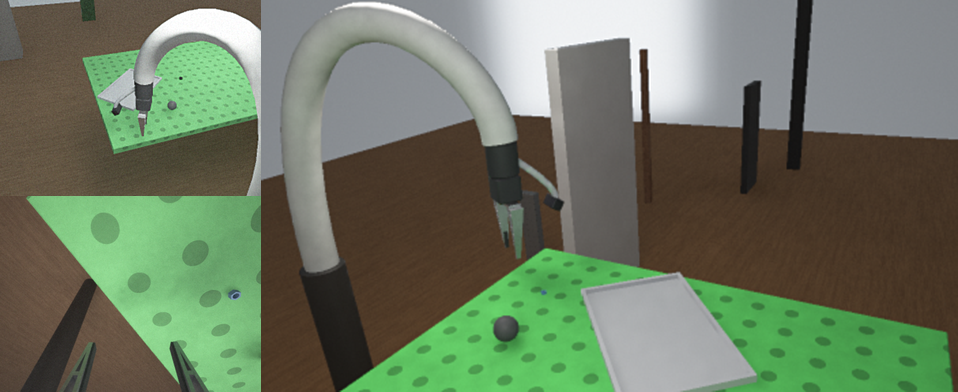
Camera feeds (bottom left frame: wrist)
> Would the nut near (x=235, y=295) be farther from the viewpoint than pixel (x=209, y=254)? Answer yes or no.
yes
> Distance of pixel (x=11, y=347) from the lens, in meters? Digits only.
1.273
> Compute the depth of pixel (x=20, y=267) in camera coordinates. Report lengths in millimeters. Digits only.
862
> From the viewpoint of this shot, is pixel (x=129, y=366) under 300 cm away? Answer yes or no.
yes
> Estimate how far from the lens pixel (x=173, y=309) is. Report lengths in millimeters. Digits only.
157
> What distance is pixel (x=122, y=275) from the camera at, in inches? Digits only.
5.2
